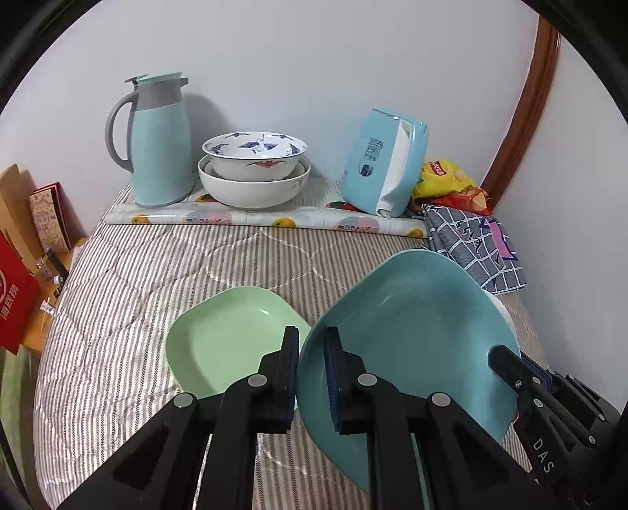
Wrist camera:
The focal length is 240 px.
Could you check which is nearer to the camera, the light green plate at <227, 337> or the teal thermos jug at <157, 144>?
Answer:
The light green plate
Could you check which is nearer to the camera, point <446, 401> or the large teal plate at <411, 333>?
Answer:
Point <446, 401>
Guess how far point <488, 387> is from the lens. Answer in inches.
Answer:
~4.9 in
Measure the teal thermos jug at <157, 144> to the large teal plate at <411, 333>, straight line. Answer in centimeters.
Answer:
~42.7 cm
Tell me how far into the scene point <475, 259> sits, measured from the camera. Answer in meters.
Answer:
~0.344 m
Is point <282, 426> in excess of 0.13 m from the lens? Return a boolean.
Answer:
False
